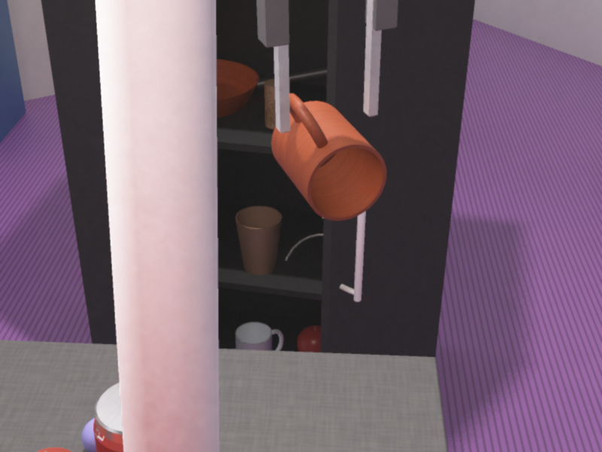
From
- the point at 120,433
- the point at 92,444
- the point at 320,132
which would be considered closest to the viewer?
the point at 320,132

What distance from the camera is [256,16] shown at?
171.3cm

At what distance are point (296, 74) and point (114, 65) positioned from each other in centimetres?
139.0

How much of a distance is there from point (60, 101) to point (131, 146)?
4.253 ft

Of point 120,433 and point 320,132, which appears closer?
point 320,132

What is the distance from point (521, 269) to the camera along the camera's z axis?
7.533 feet

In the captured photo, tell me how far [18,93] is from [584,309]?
2104 mm

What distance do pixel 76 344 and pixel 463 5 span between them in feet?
2.424

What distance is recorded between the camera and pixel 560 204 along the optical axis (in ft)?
8.556

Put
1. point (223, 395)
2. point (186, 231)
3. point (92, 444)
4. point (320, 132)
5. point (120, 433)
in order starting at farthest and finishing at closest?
point (223, 395) → point (92, 444) → point (120, 433) → point (320, 132) → point (186, 231)

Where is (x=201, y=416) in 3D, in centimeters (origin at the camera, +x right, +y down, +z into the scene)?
(-4.1, 7.8, 34.7)

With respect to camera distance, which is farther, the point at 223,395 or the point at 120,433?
the point at 223,395

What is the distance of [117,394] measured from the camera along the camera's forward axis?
77.2 cm

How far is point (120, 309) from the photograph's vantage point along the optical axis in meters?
0.329

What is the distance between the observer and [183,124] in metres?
0.295

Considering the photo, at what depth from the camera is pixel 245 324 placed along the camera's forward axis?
188.0cm

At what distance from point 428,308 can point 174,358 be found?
1.251 meters

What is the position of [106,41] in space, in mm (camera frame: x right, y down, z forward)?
(-66, -62, 287)

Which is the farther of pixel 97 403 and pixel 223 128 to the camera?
pixel 223 128

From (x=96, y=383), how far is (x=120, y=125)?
727 millimetres

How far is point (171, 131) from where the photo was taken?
0.293m

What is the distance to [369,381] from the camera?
3.198 ft

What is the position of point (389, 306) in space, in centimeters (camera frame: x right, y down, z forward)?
(14.7, 13.4, 141.5)
